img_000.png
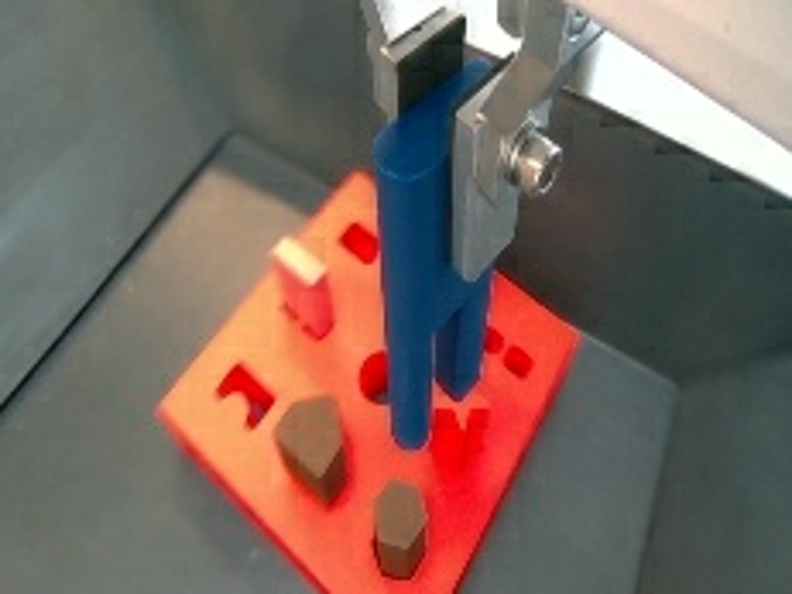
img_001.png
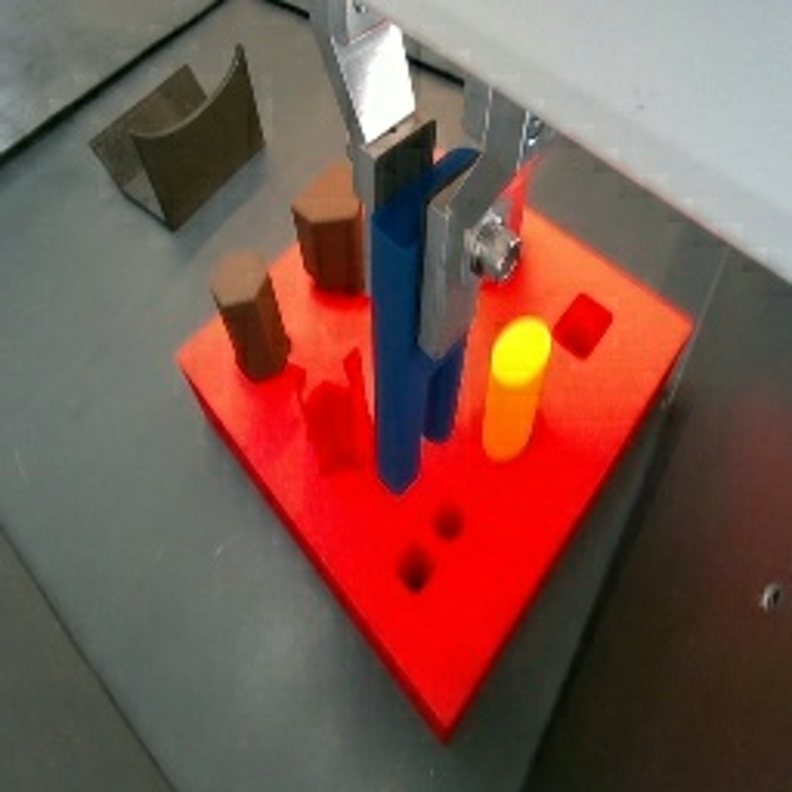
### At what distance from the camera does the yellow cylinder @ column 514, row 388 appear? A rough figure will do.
22 cm

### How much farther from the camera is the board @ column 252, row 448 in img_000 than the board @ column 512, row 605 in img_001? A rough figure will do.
15 cm

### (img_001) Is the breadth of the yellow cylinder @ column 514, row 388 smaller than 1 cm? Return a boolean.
False

